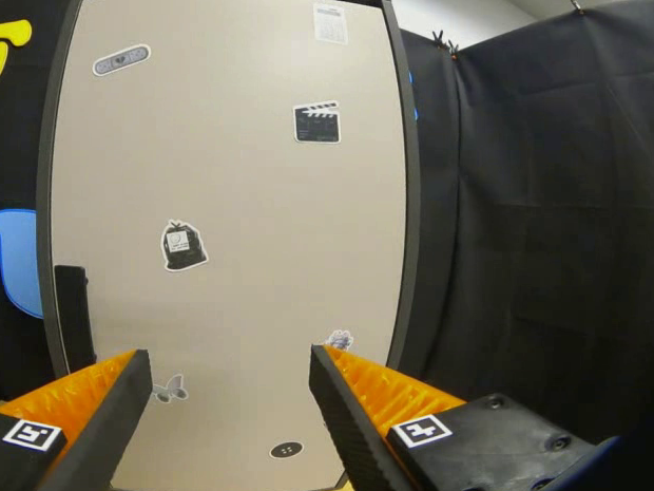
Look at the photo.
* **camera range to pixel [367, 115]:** 31 cm.
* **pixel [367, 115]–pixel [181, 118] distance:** 18 cm.
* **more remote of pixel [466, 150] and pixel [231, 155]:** Pixel [466, 150].
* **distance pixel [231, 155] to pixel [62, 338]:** 28 cm.
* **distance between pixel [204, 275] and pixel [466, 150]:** 97 cm.
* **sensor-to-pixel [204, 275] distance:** 30 cm.
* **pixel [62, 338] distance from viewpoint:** 27 cm.
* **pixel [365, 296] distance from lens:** 34 cm.
